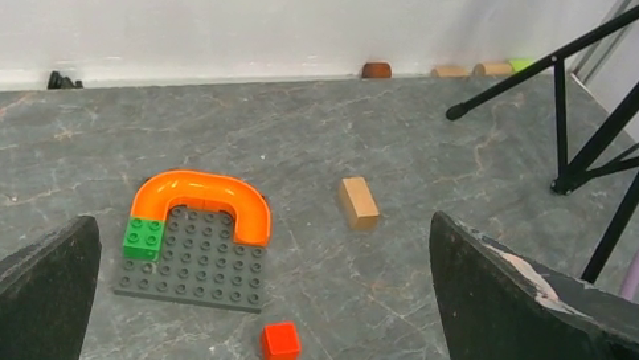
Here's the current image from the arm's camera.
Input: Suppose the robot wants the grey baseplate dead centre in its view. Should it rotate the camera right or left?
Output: left
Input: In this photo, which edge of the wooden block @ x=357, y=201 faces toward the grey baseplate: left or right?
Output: left
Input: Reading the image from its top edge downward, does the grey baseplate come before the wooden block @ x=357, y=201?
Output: no
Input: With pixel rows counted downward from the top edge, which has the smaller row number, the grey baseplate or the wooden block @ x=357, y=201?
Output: the wooden block
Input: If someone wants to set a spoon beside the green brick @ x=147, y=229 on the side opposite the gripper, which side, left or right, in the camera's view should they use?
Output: left
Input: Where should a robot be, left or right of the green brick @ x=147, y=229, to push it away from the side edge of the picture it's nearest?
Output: left
